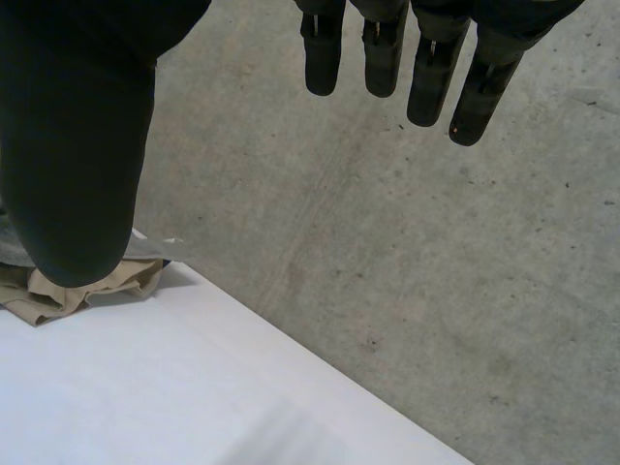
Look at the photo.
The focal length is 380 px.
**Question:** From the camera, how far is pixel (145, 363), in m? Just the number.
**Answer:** 0.447

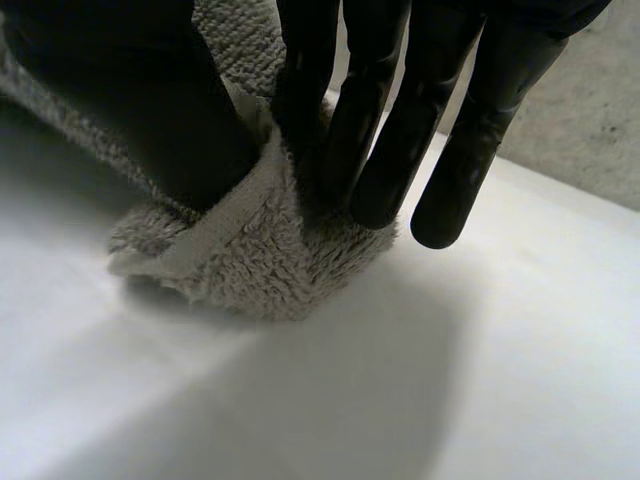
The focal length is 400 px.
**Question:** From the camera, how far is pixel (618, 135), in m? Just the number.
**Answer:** 0.463

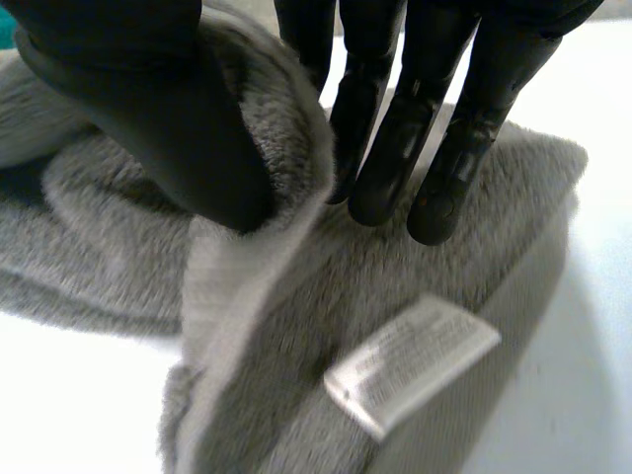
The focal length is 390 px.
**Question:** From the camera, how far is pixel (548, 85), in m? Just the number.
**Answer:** 0.319

